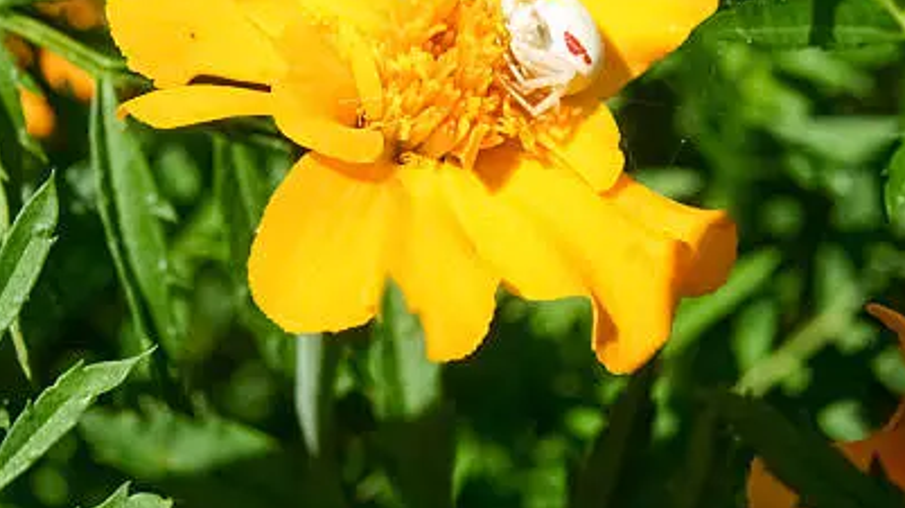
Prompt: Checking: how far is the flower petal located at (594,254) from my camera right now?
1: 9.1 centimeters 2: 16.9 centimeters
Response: 2: 16.9 centimeters

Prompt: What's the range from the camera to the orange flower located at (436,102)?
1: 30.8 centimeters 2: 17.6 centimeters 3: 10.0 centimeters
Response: 2: 17.6 centimeters

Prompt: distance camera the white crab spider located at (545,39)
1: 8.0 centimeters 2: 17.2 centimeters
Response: 2: 17.2 centimeters

